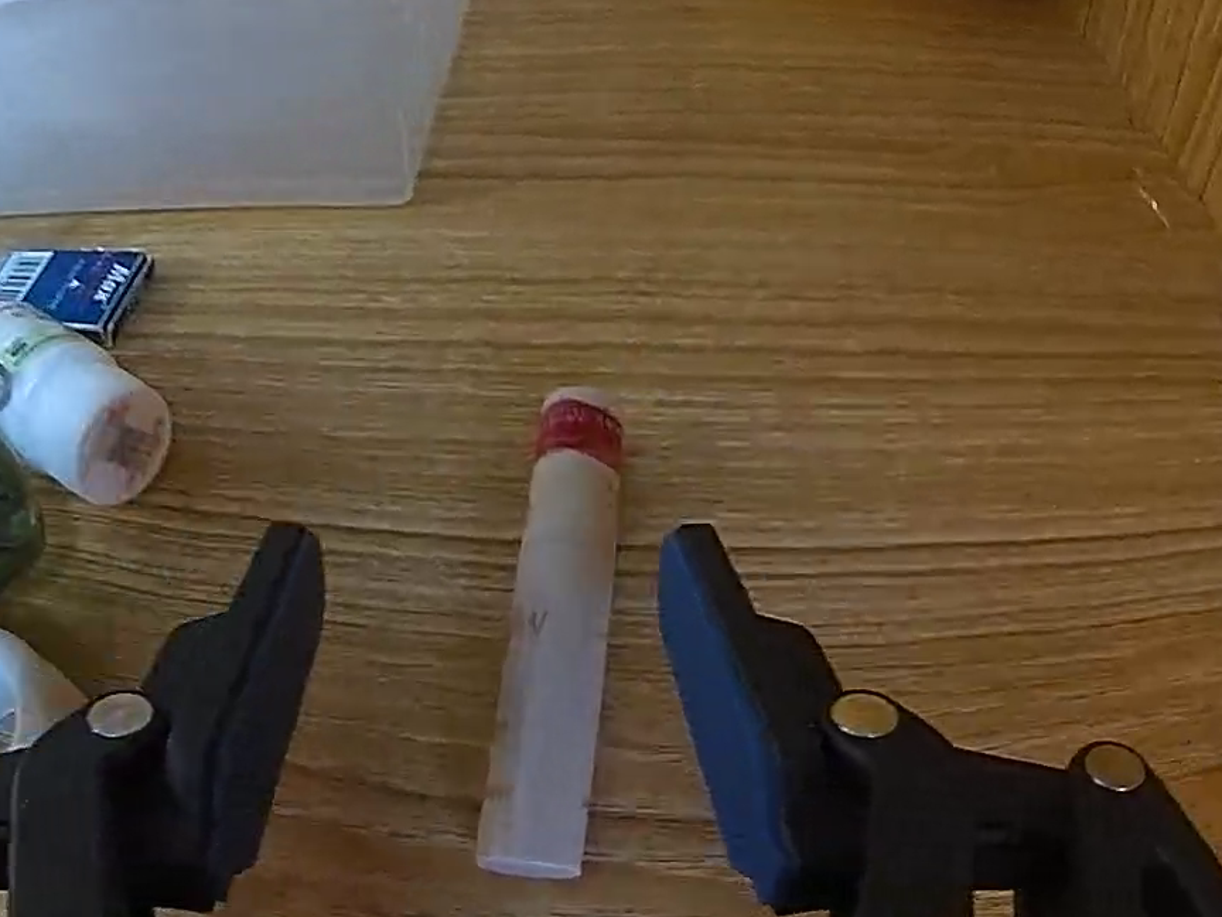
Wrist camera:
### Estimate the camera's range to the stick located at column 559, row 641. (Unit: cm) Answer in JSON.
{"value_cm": 12.6}

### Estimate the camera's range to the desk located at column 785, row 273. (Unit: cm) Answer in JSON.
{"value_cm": 18.9}

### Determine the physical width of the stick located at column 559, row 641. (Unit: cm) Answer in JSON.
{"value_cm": 1.5}

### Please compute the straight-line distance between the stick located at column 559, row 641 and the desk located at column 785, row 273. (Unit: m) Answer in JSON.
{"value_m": 0.104}

